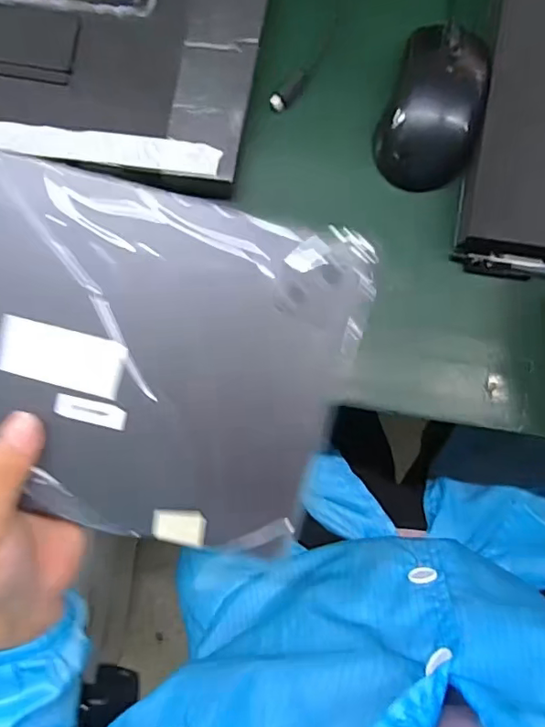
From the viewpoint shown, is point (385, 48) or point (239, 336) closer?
point (239, 336)

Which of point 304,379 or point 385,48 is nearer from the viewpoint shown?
point 304,379

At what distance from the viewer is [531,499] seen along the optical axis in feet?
1.96

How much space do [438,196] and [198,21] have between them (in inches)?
7.85

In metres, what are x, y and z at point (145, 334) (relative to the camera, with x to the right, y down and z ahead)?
(-0.063, -0.013, 0.255)

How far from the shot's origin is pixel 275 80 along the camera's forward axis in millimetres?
388

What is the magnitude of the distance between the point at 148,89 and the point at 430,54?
7.32 inches

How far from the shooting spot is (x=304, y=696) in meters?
0.28

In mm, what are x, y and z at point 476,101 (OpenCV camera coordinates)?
(128, -168, 379)

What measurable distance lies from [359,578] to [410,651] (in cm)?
8.3

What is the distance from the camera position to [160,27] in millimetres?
368

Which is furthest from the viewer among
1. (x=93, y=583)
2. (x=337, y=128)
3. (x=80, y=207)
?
(x=93, y=583)

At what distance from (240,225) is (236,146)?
0.432 ft

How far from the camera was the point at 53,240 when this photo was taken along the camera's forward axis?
0.25 metres

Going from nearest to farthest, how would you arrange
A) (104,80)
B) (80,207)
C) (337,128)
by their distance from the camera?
(80,207) → (104,80) → (337,128)

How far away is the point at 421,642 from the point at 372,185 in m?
0.30

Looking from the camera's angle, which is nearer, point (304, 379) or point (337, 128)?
point (304, 379)

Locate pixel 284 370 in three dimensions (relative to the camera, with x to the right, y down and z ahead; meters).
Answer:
(0.003, 0.005, 0.263)

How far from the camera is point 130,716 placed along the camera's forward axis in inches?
10.30

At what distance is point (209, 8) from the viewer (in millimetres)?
373

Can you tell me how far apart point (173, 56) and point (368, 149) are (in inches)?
5.81

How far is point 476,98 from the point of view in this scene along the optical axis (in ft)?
1.24

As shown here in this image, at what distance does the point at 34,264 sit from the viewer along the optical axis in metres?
0.25
